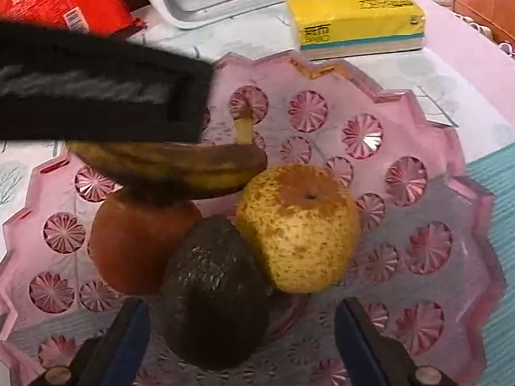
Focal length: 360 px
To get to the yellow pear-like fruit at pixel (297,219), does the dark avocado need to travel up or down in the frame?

up

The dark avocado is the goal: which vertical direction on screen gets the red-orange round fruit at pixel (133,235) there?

down

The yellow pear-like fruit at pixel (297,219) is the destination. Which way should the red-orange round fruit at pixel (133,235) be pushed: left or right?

right

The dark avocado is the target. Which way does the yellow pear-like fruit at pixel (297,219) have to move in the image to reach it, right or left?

left

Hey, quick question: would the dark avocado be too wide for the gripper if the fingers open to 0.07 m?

No.

